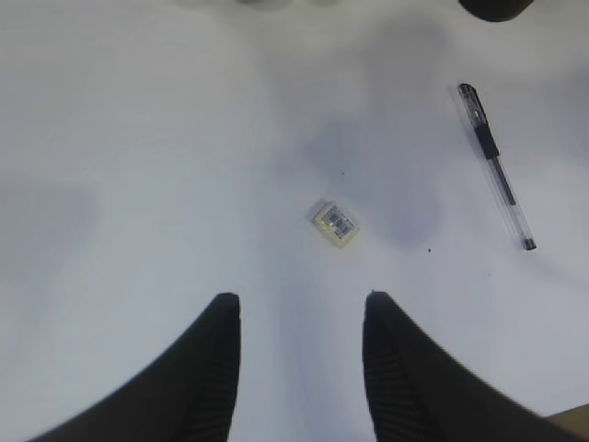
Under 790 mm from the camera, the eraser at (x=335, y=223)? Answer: yes
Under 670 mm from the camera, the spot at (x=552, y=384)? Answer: yes
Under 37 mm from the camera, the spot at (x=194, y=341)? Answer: no
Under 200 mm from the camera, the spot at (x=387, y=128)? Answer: no
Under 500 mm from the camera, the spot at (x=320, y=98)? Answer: yes
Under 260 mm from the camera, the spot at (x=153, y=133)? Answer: no
